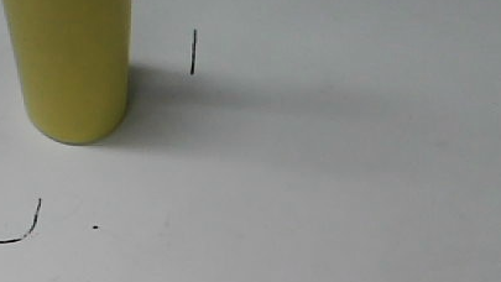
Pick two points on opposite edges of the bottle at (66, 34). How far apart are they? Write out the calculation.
True span ≈ 6.0 cm
Edge pixels: (10, 34), (130, 34)
Apparent span = 130 - 10 = 120 px
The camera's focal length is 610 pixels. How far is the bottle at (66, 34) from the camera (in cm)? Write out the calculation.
Depth = focal length · true span / apparent span = 610 · 6.0 / 120 = 30.5 cm
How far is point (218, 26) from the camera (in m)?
0.429
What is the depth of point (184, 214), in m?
0.364
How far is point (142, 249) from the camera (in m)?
0.352
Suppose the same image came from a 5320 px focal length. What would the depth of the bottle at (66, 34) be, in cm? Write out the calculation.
Depth = focal length · true span / apparent span = 5320 · 6.0 / 120 = 266.0 cm
